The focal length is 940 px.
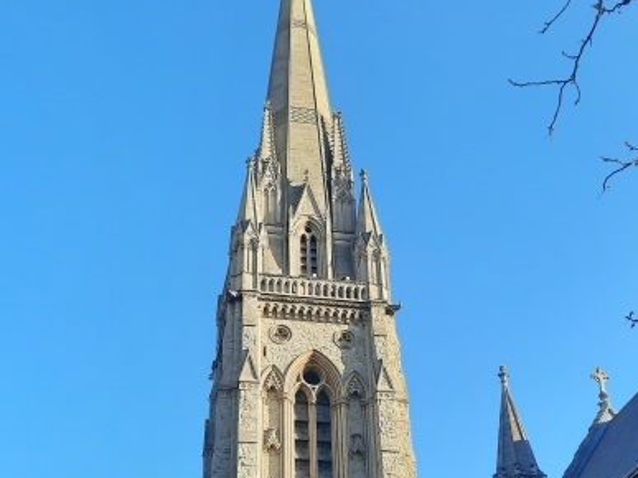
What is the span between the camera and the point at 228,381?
37610mm

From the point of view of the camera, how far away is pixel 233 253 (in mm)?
42303

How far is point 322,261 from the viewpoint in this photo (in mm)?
43538

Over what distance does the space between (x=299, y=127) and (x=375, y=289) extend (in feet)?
41.0

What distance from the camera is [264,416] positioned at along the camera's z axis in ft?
120

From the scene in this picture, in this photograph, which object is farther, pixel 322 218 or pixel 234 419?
pixel 322 218

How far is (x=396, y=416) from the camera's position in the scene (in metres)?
37.2

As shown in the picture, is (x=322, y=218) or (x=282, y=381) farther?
(x=322, y=218)

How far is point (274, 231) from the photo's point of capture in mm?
43945

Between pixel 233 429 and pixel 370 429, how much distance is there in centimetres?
552

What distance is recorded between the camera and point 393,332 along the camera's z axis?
132 ft

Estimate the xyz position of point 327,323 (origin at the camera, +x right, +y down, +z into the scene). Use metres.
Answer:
(0.35, 3.64, 39.94)

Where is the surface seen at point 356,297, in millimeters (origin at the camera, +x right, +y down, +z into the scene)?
(1646, 2563, 40738)

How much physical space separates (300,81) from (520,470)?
27627mm

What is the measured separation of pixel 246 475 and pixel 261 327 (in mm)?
6920

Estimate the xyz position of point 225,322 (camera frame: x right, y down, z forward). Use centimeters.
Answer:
(-420, 375, 4192)

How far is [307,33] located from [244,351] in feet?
86.4

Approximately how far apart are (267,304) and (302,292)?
1690 mm

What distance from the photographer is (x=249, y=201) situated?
43225 mm

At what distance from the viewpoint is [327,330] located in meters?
39.8
